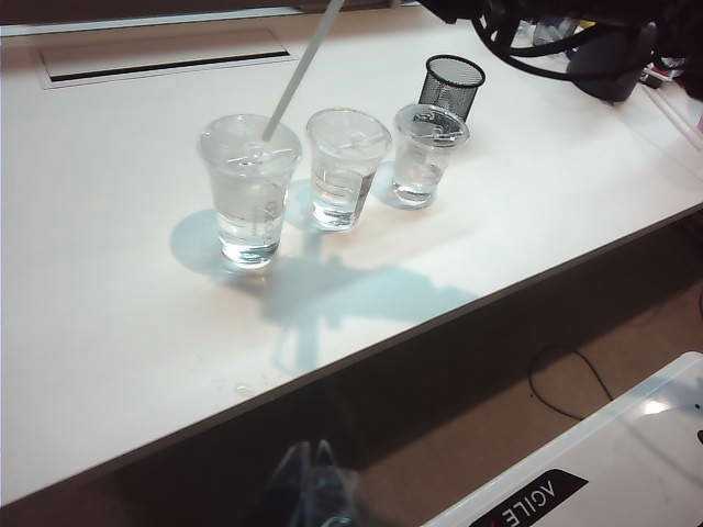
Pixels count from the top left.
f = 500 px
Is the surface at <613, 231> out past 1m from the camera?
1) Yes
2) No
2) No

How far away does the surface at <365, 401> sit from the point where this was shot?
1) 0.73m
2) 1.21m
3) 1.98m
2) 1.21m

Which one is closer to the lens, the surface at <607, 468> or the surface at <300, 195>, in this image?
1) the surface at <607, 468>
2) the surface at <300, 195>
1) the surface at <607, 468>

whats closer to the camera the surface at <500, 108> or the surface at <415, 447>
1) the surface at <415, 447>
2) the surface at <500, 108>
2) the surface at <500, 108>

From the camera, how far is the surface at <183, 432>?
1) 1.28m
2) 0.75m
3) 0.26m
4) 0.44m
4) 0.44m

